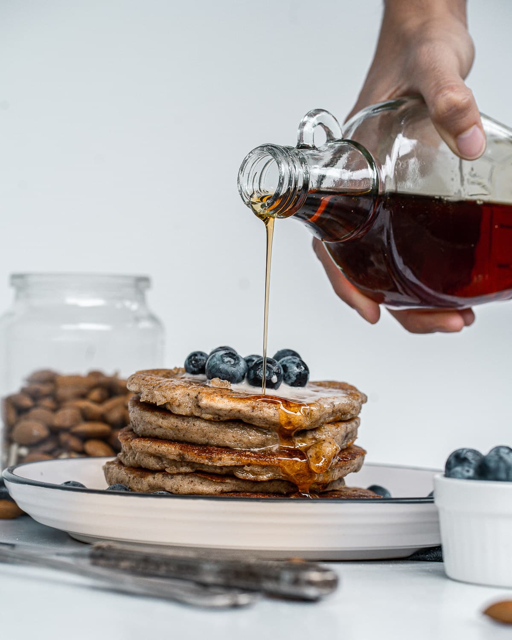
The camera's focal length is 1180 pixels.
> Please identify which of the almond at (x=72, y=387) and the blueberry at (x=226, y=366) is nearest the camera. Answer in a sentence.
Of the blueberry at (x=226, y=366) and the almond at (x=72, y=387), the one nearer the lens is the blueberry.
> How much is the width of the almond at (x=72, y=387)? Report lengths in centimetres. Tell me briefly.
The width of the almond at (x=72, y=387) is 1.3 cm.
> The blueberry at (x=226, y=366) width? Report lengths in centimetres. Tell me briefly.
For the blueberry at (x=226, y=366), the width is 1.7 cm.
